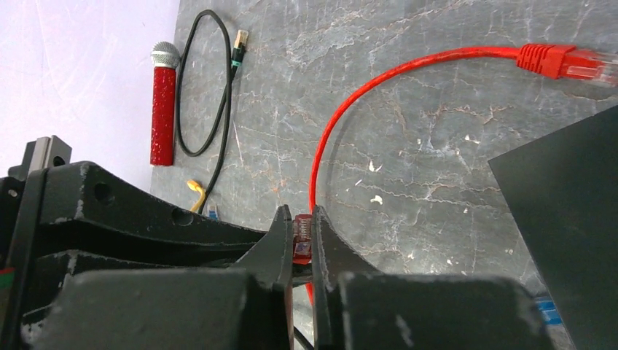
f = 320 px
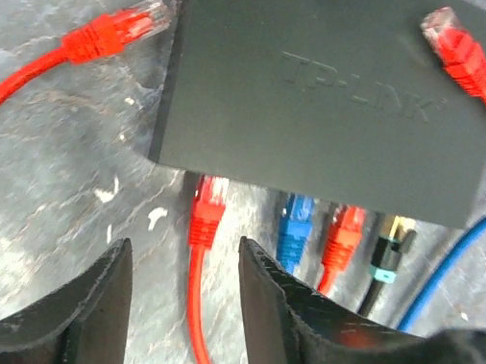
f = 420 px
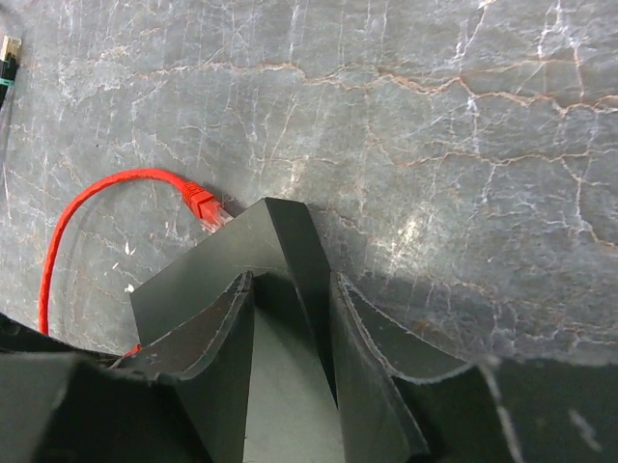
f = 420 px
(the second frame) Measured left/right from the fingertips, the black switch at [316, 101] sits 5.4 cm to the right.
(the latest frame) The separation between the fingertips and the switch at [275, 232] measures 1.9 cm.
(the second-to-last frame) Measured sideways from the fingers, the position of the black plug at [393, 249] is 10.2 cm to the right.
